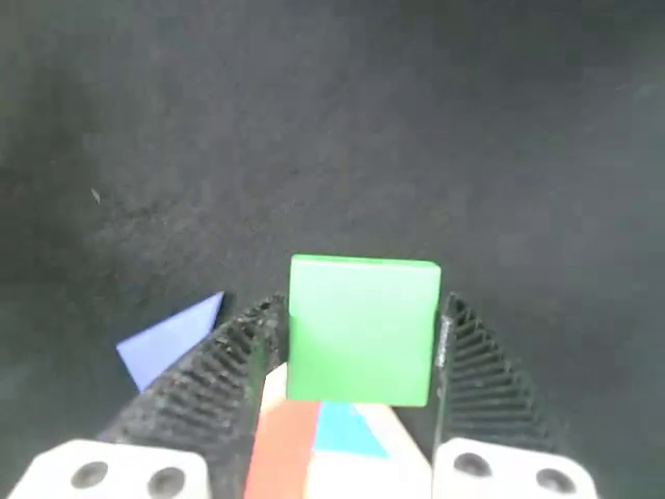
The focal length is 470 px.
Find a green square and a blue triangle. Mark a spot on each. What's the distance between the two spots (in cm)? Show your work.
Green square: pixel (361, 312), depth ~ 12.5 cm
Blue triangle: pixel (151, 350), depth ~ 19.9 cm
Gap in the image plane ~ 8.7 cm
Depth gap = 19.9 - 12.5 = 7.4 cm
Total distance = sqrt(gap in the image plane**2 + depth gap**2) = sqrt(8.7**2 + 7.4**2) = 11.4 cm
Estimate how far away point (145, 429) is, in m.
0.08
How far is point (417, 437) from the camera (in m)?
0.21
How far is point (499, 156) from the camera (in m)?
0.21
